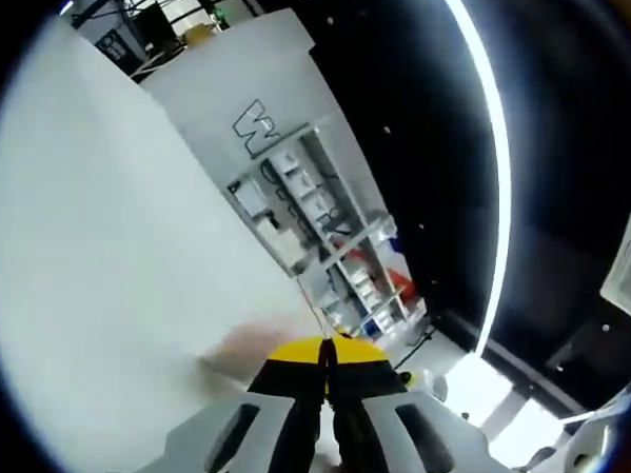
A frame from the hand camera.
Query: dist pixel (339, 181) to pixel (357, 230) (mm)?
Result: They're about 956 mm apart.
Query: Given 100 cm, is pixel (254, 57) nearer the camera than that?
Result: nope
